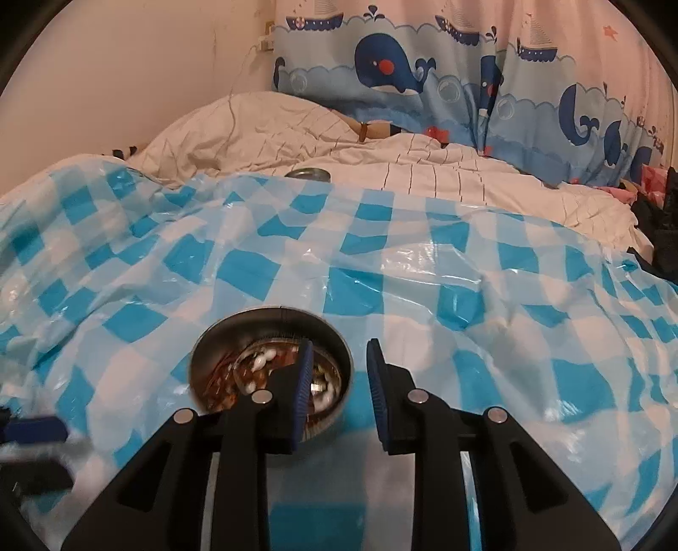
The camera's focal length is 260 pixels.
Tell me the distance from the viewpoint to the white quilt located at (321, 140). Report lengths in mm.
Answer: approximately 713 mm
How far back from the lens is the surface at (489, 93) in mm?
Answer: approximately 554 mm
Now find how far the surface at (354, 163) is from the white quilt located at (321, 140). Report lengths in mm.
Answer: approximately 202 mm
